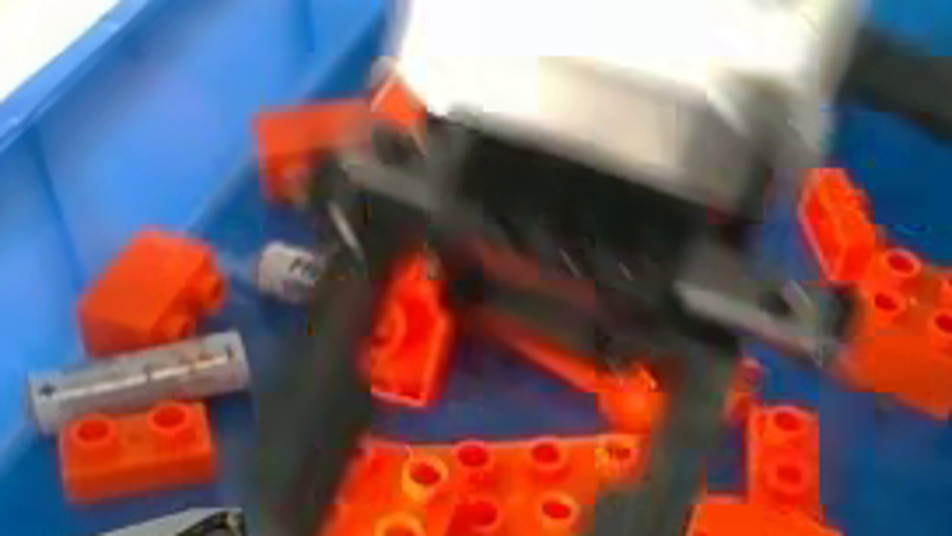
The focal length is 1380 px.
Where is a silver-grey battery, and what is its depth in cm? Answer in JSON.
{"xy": [194, 369], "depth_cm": 28.7}
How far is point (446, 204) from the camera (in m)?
0.20
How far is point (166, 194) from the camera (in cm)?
31.9
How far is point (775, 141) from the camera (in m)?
0.18
